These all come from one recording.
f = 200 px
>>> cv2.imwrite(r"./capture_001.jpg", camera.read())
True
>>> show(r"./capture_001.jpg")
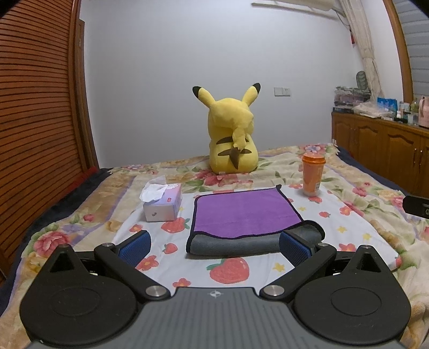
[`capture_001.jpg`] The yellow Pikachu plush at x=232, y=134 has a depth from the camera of 88.1 cm.
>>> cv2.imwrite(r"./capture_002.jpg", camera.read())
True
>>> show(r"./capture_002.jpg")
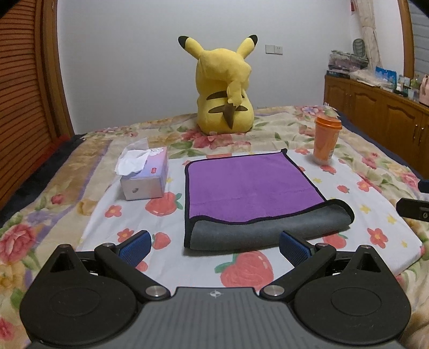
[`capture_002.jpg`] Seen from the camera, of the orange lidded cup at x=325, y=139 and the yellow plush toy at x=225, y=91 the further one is the yellow plush toy.
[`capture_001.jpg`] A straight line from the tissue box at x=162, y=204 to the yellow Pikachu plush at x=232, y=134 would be 49.7 cm long.
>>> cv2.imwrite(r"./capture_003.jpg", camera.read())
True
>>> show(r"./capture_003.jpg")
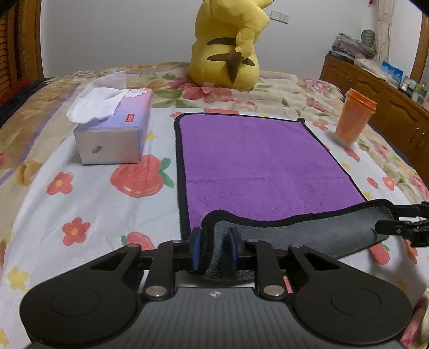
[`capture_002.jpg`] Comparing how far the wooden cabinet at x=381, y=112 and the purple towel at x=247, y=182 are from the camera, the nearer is the purple towel.
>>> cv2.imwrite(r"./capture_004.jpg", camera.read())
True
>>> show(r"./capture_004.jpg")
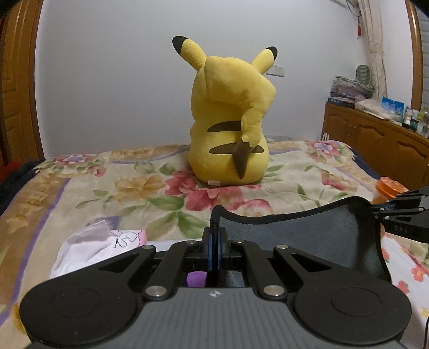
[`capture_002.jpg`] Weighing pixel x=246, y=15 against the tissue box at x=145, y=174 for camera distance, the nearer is the tissue box at x=145, y=174.
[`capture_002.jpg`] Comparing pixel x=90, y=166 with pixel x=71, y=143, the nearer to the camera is pixel x=90, y=166.
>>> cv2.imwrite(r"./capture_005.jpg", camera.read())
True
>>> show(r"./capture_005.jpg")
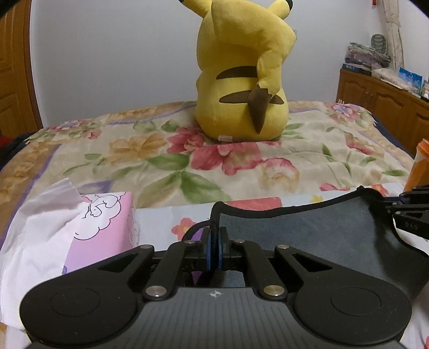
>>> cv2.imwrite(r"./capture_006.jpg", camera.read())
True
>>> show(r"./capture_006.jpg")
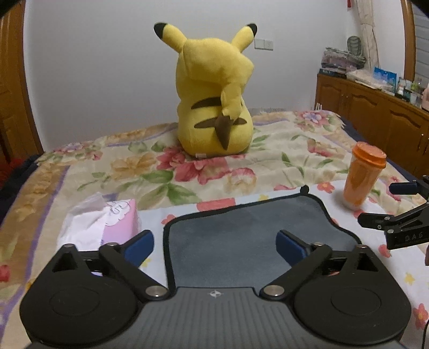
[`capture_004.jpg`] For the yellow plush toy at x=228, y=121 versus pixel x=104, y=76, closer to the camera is the yellow plush toy at x=228, y=121.
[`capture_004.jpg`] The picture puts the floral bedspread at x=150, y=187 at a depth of 52.8 cm.
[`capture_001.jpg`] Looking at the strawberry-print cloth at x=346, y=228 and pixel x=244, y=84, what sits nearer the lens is the strawberry-print cloth at x=346, y=228.
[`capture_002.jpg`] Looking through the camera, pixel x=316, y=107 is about 104.2 cm away.
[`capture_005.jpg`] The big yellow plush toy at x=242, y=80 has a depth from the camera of 38.2 cm.
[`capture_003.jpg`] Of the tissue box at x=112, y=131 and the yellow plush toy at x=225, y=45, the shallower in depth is the tissue box.
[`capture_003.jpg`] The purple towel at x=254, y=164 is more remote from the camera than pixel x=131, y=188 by 6.5 cm.
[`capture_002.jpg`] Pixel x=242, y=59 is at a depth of 69.1 cm.
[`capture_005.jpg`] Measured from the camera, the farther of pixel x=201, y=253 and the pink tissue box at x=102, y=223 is the pink tissue box at x=102, y=223.
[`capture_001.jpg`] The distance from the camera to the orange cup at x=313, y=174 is 59.3 cm.
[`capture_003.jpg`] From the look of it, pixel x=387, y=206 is 21.1 cm from the camera.
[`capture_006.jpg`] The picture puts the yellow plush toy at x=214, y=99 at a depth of 51.2 cm.
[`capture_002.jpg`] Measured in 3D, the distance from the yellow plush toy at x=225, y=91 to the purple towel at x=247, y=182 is 43.8 cm.
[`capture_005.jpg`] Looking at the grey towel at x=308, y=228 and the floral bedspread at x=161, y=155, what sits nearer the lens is the grey towel.
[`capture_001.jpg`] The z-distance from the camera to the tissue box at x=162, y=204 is 53.7 cm.
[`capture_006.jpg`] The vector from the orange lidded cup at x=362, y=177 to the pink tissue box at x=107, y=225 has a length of 45.8 cm.
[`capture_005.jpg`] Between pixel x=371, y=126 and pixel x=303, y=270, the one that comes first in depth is pixel x=303, y=270.
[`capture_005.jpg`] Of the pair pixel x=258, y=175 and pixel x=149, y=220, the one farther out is pixel x=258, y=175.
